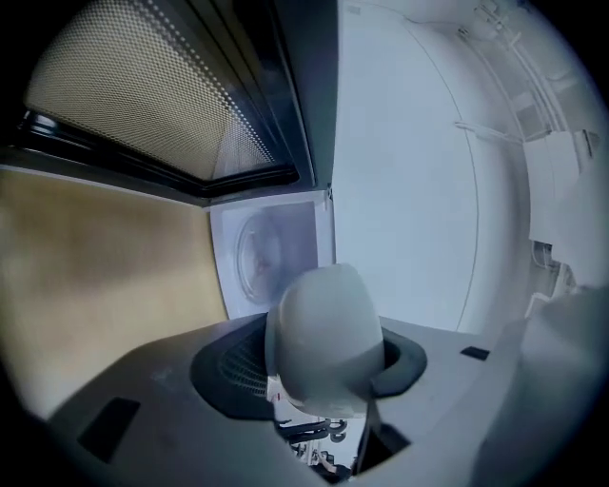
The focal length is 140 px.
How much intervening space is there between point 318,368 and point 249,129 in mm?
156

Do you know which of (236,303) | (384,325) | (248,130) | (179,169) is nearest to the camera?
(384,325)

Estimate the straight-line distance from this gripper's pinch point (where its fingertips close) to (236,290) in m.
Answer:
0.230

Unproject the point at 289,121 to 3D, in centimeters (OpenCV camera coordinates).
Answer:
(-1.0, -7.4, 7.1)

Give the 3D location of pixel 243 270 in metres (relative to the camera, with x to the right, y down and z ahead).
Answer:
(-0.135, 0.060, 0.291)

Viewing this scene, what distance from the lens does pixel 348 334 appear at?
0.062m

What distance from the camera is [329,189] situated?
0.640 ft

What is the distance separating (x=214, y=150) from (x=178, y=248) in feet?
0.559

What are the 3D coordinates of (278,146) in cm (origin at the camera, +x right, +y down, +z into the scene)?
(-2.5, -8.5, 11.2)

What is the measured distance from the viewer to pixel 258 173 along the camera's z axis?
0.525 ft

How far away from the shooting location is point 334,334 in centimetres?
6.2

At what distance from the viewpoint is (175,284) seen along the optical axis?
172mm

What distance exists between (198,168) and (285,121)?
0.399 feet

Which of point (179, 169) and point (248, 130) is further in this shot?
point (179, 169)

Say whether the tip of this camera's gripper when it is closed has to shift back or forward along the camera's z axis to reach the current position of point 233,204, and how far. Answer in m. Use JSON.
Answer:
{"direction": "forward", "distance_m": 0.113}

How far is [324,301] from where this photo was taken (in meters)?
0.072

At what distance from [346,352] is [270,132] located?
0.147m

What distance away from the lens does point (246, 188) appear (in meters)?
0.176

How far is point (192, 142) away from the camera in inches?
3.30

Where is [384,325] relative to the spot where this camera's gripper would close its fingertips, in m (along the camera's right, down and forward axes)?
(0.035, -0.008, -0.044)

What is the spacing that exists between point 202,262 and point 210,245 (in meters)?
0.039

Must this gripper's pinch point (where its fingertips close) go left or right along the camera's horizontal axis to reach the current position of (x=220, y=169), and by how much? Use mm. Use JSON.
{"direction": "left", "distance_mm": 107}

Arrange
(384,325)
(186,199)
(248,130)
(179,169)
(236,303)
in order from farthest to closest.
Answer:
(236,303)
(186,199)
(179,169)
(248,130)
(384,325)

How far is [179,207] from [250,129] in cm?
19.2

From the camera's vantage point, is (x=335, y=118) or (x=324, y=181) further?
(x=324, y=181)

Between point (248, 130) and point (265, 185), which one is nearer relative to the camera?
point (248, 130)

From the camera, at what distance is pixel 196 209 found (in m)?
0.220
